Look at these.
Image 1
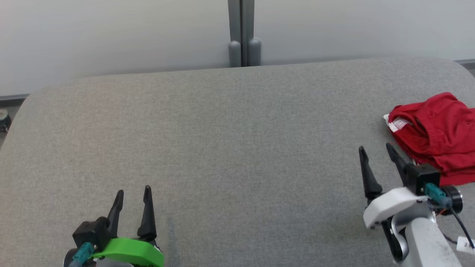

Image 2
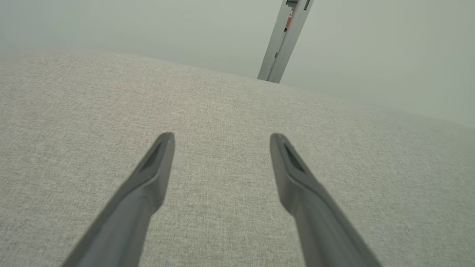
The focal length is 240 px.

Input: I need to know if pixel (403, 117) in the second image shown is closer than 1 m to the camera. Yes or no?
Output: Yes
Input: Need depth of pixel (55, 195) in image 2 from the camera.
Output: About 0.167 m
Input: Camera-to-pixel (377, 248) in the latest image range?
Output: About 0.211 m
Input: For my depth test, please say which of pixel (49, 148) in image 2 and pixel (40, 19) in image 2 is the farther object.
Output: Pixel (40, 19) in image 2
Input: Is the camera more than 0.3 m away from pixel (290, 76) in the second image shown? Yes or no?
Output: Yes
